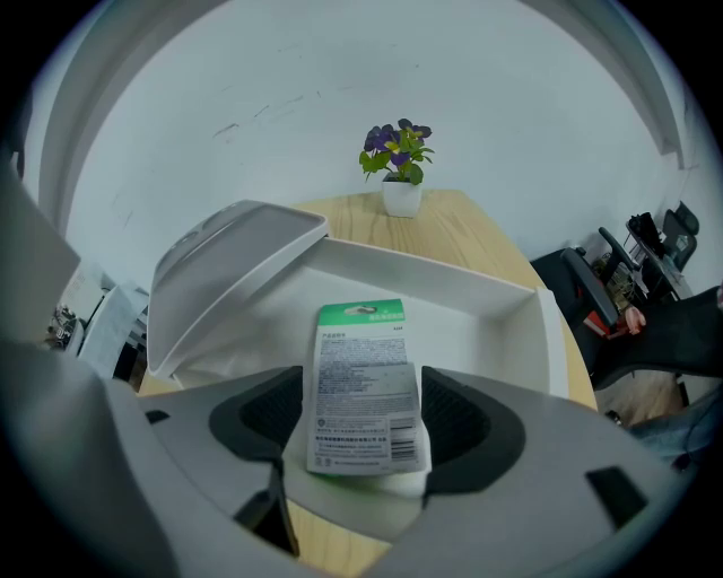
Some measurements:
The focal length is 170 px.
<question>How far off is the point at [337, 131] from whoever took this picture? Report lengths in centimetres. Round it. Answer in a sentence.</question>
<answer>The depth of the point at [337, 131] is 30 cm.</answer>
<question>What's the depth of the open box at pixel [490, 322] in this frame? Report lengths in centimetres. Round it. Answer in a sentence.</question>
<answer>The distance between the lens and the open box at pixel [490, 322] is 14 cm.</answer>
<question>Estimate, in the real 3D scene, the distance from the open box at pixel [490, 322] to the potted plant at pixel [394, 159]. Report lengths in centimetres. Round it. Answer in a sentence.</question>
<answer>Between the open box at pixel [490, 322] and the potted plant at pixel [394, 159], the distance is 24 cm.</answer>
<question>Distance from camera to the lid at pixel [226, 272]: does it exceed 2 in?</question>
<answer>yes</answer>
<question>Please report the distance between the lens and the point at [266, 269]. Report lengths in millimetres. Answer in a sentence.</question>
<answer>The z-distance from the camera to the point at [266, 269] is 117 mm.</answer>
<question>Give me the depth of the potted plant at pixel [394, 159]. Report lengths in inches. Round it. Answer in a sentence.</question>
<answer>In this image, the depth of the potted plant at pixel [394, 159] is roughly 8 in.</answer>
